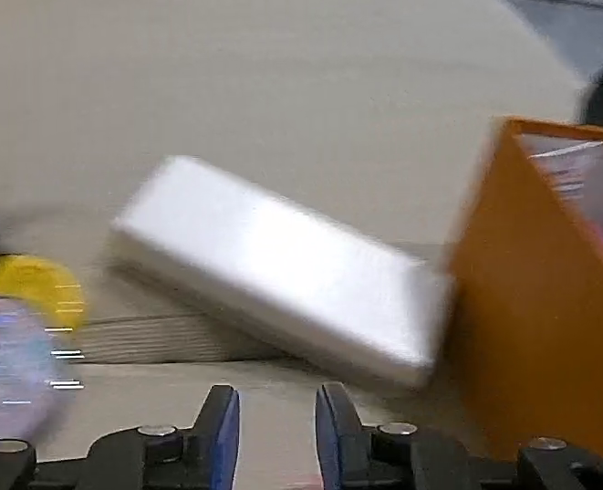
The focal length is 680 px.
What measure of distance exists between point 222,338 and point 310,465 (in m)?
0.079

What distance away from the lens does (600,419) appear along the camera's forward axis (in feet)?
0.717

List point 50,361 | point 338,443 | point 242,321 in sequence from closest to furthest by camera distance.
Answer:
point 338,443 → point 50,361 → point 242,321

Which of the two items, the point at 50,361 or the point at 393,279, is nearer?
the point at 50,361

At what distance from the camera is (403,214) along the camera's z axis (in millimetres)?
400

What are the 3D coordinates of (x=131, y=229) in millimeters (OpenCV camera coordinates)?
(-79, -7, 312)

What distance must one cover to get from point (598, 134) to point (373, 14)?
0.344 meters

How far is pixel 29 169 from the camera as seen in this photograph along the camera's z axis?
1.264 ft

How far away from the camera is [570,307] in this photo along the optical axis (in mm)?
241

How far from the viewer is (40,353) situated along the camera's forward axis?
0.271 metres

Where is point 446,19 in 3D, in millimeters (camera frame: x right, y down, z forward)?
(144, -222, 635)

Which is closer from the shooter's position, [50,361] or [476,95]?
[50,361]

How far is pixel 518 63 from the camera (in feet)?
1.949

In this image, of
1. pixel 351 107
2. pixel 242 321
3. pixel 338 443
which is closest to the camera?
pixel 338 443

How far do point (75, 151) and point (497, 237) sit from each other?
0.257 m

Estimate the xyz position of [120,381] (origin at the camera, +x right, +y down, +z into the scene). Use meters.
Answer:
(-0.081, 0.062, 0.295)

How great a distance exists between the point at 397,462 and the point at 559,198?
0.593 feet

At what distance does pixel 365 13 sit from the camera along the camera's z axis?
60.6 cm

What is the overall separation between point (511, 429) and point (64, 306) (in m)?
0.205

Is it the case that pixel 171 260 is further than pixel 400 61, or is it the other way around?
pixel 400 61

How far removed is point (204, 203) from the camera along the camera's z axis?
13.07 inches

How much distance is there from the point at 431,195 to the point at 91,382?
0.236 m

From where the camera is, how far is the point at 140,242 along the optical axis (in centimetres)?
31.2
